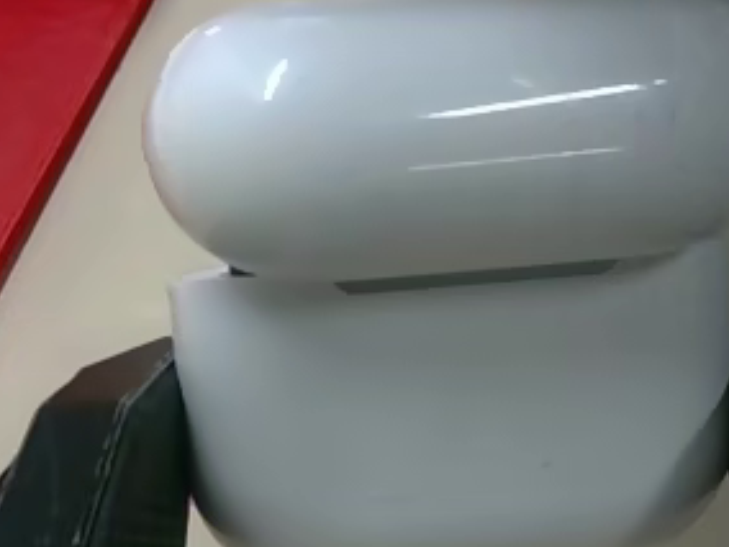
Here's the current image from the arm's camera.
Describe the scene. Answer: A glossy white case with a rounded lid fills most of the view, with the lid slightly open. Dark gripper parts are at its lower sides. Behind it is a beige surface, with something flat and red in the upper left corner.
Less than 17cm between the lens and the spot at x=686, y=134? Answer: Yes
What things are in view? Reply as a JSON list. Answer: ["white earbud-style case", "black gripper fingers", "red flat-edged object", "beige surface"]
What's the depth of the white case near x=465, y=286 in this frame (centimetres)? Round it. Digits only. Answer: 9
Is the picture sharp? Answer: No, it's rather soft
